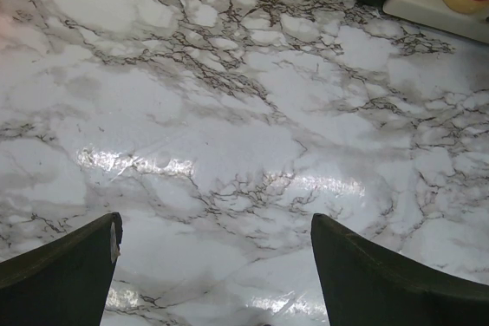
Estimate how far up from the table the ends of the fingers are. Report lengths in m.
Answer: The tips are 0.151 metres up.
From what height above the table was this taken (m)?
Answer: The camera is at 0.300 metres.
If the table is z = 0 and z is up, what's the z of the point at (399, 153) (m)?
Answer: It's 0.000 metres up.
